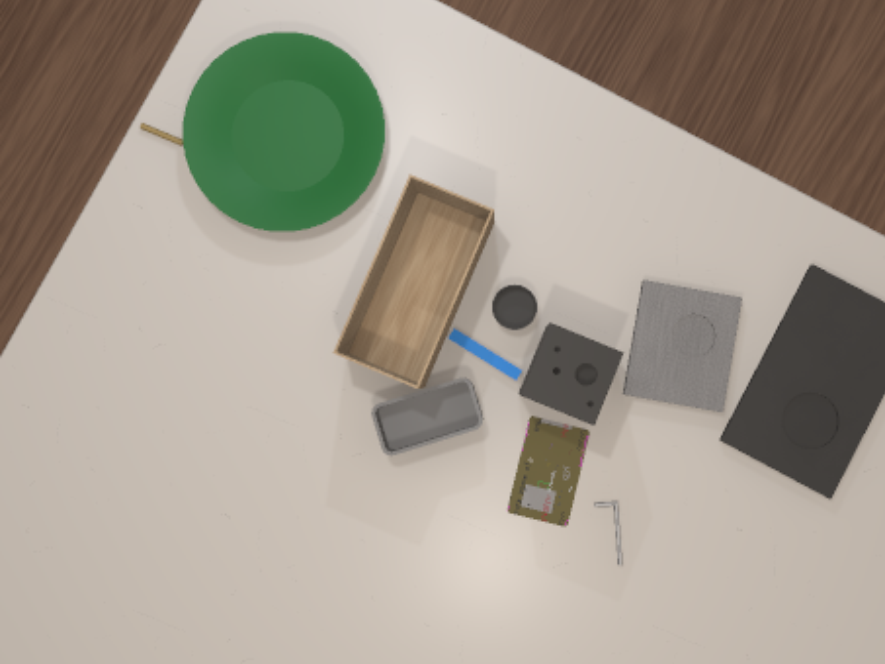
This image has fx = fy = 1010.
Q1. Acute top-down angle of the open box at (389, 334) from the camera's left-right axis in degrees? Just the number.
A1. 67

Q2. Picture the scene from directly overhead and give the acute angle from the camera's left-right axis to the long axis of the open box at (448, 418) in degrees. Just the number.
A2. 17

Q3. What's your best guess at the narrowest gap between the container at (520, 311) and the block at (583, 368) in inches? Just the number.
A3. 0.5

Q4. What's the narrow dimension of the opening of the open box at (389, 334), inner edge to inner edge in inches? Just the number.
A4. 2.8

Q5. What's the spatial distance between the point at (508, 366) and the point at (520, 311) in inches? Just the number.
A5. 1.9

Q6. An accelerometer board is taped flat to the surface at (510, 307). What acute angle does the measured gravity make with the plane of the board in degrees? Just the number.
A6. 90

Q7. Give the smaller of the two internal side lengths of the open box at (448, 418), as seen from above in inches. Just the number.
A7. 1.5

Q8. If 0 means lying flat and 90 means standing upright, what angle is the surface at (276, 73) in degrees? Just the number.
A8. 23

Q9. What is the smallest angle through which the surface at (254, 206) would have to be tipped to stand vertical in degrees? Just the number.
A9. 65

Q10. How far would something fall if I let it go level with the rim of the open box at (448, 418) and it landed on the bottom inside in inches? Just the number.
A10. 1.0

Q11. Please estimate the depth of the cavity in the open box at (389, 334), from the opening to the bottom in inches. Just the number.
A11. 2.7

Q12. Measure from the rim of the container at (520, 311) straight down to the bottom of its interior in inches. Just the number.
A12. 0.5

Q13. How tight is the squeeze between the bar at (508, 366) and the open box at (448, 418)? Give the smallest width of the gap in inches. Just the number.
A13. 0.8

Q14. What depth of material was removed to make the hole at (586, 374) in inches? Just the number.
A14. 0.4

